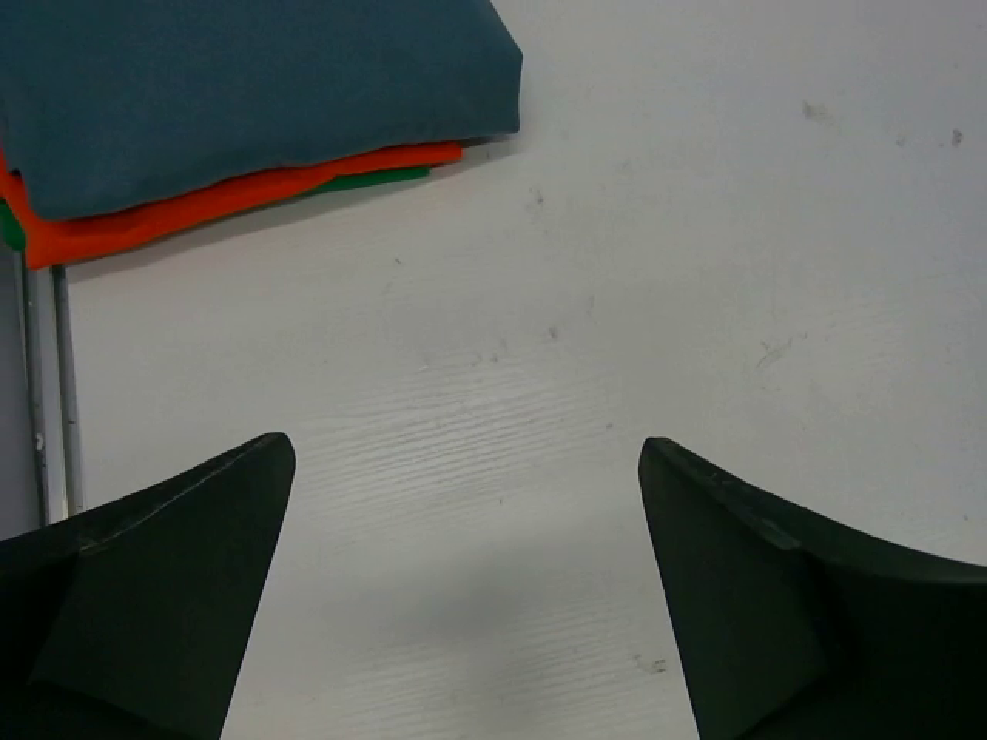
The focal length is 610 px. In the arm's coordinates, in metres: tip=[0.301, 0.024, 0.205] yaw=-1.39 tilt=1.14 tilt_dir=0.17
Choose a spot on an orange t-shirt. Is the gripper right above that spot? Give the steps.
Orange t-shirt: at (56, 242)
Spot straight below the gripper: (466, 498)
Error right in the picture ≈ -0.222 m
Error up in the picture ≈ 0.129 m
Picture right, in the arm's axes = (cos(yaw), sin(yaw)) = (cos(-1.39), sin(-1.39)) = (0.180, -0.984)
Picture up, in the arm's axes = (-sin(yaw), cos(yaw)) = (0.984, 0.180)
Move = error right · picture right + error up · picture up = -0.222 · (0.180, -0.984) + 0.129 · (0.984, 0.180) = (0.087, 0.242) m
Target = tip + move = (0.301, 0.024) + (0.087, 0.242) = (0.388, 0.266) m
Length of the move = √(0.087² + 0.242²) = 0.257 m
Lined up (within 0.02 m)? 0.257 ≥ 0.02, so no
